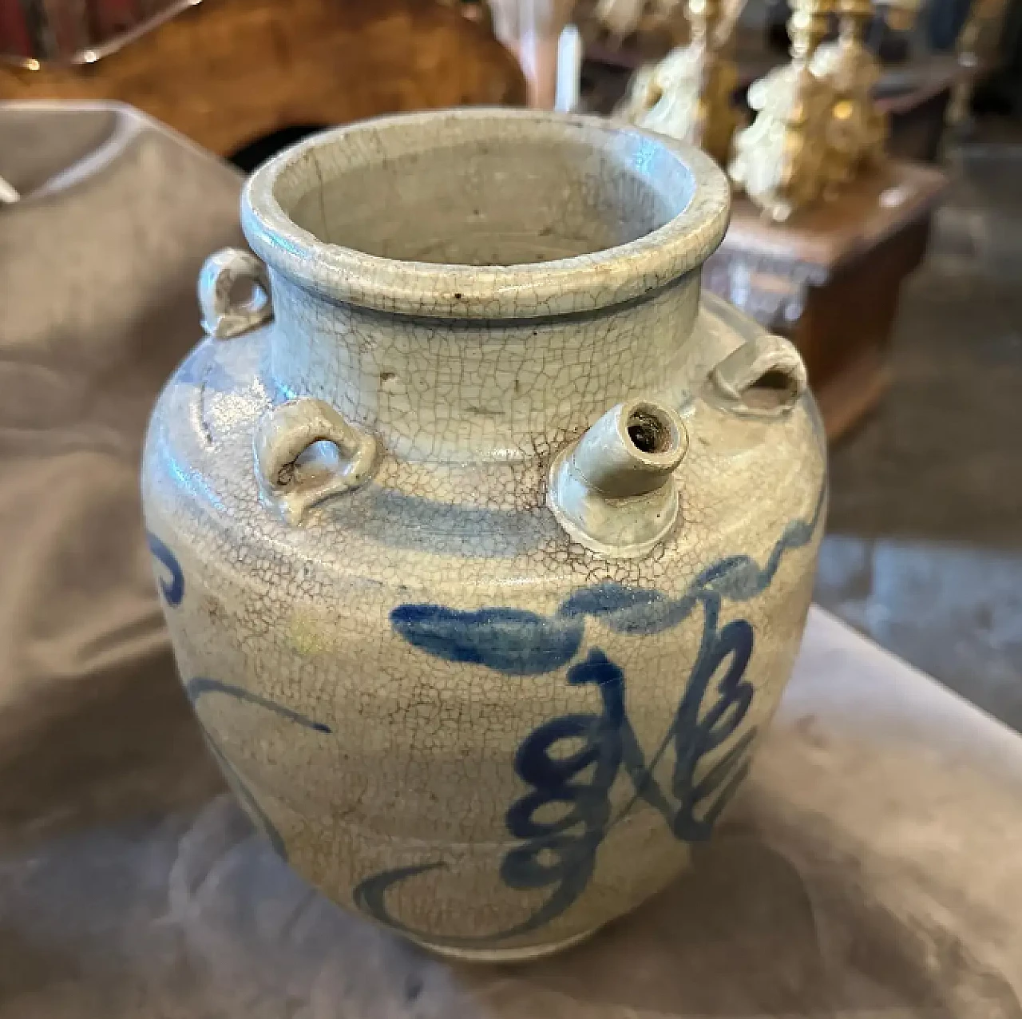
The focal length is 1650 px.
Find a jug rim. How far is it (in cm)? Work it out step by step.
Pixel: (486, 279)
Opposite edges: (245, 234), (723, 230)
Apparent size = sqrt((723 - 245)^2 + (234 - 230)^2) = 478 px
Physical size ≈ 12.9 cm
Depth = focal length * physical size / apparent size = 1650 * 12.9 / 478 = 44.5 cm
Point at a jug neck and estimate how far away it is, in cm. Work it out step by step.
Pixel: (481, 368)
Opposite edges: (272, 374), (683, 365)
Apparent size = sqrt((683 - 272)^2 + (374 - 365)^2) = 411 px
Physical size ≈ 11.5 cm
Depth = focal length * physical size / apparent size = 1650 * 11.5 / 411 = 46.2 cm
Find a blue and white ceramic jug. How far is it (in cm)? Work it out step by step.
Pixel: (486, 521)
Opposite edges: (474, 110), (493, 957)
Apparent size = sqrt((493 - 474)^2 + (957 - 110)^2) = 847 px
Physical size ≈ 24.0 cm
Depth = focal length * physical size / apparent size = 1650 * 24.0 / 847 = 46.8 cm
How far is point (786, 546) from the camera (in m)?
0.478
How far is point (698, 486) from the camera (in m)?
0.466
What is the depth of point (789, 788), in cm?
66.8
